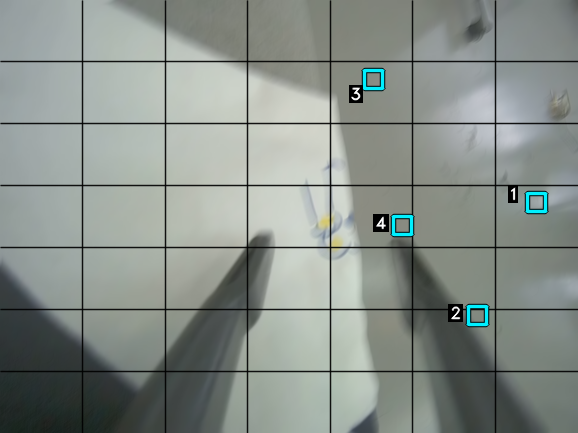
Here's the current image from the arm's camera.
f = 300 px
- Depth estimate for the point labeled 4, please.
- roughly 27.0 inches
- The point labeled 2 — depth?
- roughly 30.1 inches
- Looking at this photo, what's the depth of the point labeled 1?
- roughly 39.9 inches
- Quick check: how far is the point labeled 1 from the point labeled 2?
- roughly 22.9 inches
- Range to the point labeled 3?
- roughly 28.5 inches
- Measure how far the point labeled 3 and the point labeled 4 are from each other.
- roughly 14.7 inches
